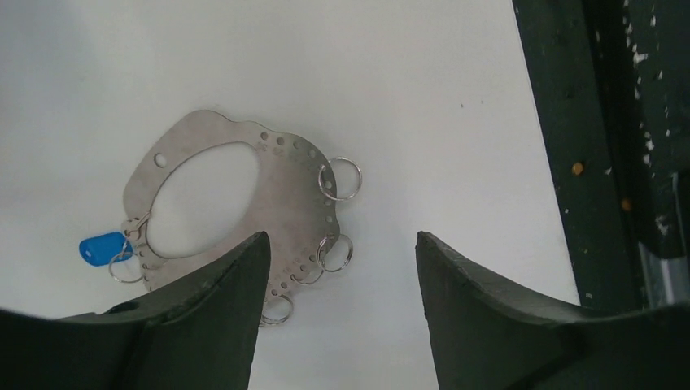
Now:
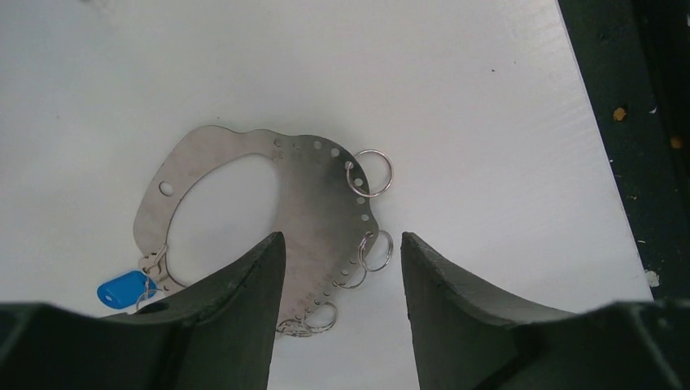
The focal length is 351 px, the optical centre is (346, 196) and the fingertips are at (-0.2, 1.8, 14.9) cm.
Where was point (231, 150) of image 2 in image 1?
[222, 136]
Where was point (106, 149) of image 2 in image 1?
[116, 114]
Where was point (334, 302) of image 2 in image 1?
[290, 296]
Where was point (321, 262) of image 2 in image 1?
[284, 254]
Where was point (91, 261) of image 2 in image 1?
[80, 215]
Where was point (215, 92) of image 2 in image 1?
[218, 81]
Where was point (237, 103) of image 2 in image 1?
[235, 94]
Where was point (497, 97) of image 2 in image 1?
[463, 130]
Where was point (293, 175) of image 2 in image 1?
[272, 167]
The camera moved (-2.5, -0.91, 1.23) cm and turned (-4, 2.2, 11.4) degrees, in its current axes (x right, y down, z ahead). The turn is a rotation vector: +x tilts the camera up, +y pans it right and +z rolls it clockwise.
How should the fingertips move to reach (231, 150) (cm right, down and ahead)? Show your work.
Match in image 1: (222, 136)
Lens distortion: small
With the camera's turn undone = (222, 136) rotated by (4, -2.2, -11.4) degrees = (193, 137)
Disparity in x = 193 − 231 = -38 px
Pixels from centre = 193 − 346 = -153 px
Depth = (focal length × move right − pixels from centre × move ahead) ÷ disparity = (351 × (-2.5) − (-153) × 1.23) ÷ (-38) = (-877.5 − (-188.19)) ÷ (-38) = -689.31 ÷ (-38) = 18.1 cm
Right of the camera = (x − centre x) × depth ÷ focal length = (231 − 346) × 18.1 ÷ 351 = -5.9 cm
Down from the camera = (y − centre y) × depth ÷ focal length = (150 − 196) × 18.1 ÷ 351 = -2.4 cm
Offset = (right, down, depth) − fingertips = (-5.9, -2.4, 18.1) − (-0.2, 1.8, 14.9) = (-5.7, -4.2, 3.2) cm
Between the fingers? no
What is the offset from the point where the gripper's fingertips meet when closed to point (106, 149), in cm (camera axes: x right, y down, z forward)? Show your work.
Match in image 1: (116, 114)
Lens distortion: small
With the camera's turn undone = (116, 114) rotated by (4, -2.2, -11.4) degrees = (78, 136)
Disparity in x = 78 − 106 = -28 px
Pixels from centre = 78 − 346 = -268 px
Depth = (focal length × move right − pixels from centre × move ahead) ÷ disparity = (351 × (-2.5) − (-268) × 1.23) ÷ (-28) = (-877.5 − (-329.64)) ÷ (-28) = -547.86 ÷ (-28) = 19.6 cm
Right of the camera ≈ -13.6 cm
Down from the camera ≈ -2.7 cm
Offset = (right, down, depth) − fingertips = (-13.6, -2.7, 19.6) − (-0.2, 1.8, 14.9) = (-13.4, -4.5, 4.7) cm
Between the fingers? no
